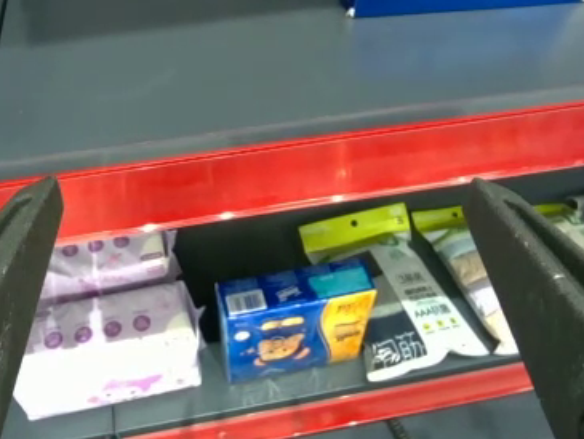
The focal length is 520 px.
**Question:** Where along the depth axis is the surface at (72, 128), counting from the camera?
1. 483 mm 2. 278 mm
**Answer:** 2

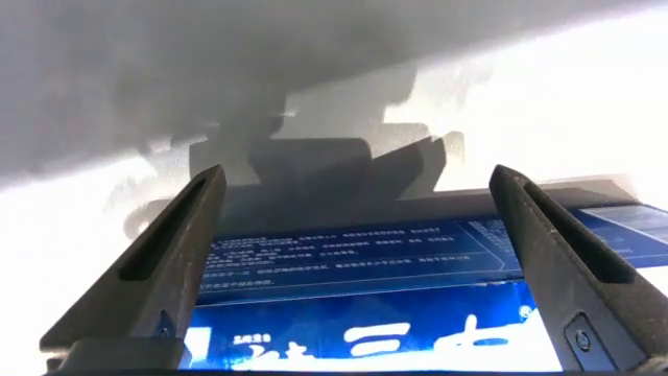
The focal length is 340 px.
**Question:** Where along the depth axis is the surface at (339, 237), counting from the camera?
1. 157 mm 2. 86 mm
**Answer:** 1

